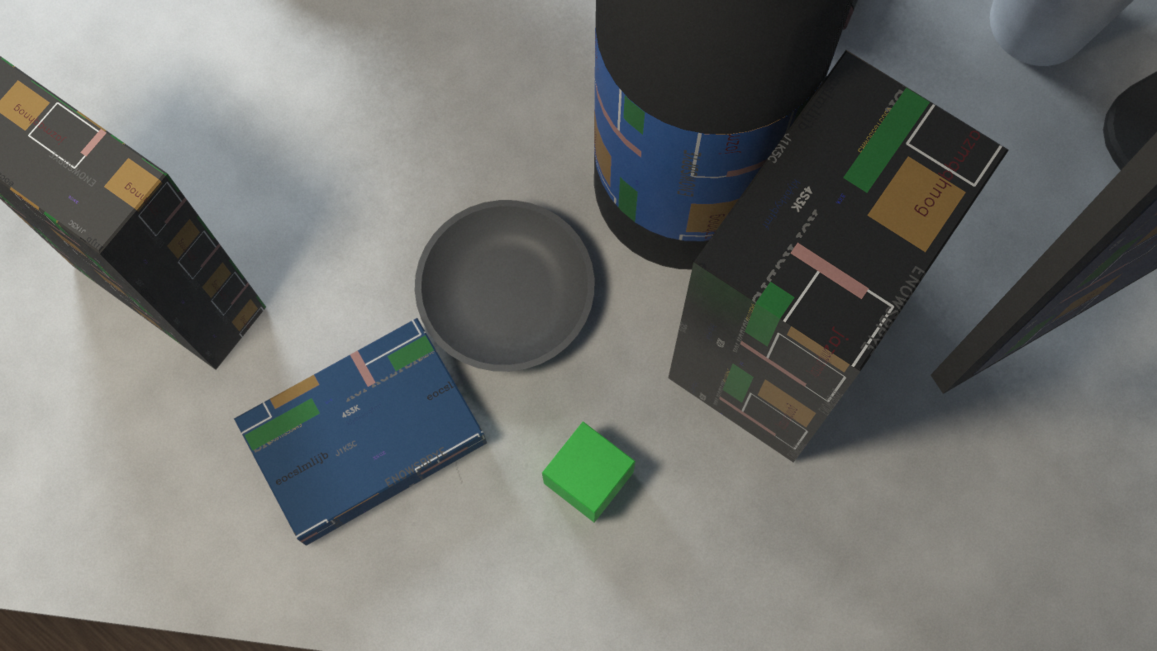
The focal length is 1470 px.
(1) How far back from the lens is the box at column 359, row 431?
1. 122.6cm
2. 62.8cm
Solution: 2
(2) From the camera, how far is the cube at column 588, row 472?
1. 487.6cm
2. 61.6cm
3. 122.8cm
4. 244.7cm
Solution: 2
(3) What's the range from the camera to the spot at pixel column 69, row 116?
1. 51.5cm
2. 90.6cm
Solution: 1
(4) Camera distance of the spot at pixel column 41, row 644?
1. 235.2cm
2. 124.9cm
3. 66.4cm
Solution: 2
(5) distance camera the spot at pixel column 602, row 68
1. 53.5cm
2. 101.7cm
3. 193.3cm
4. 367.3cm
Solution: 1
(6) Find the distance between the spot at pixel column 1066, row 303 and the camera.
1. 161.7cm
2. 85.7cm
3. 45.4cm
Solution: 3
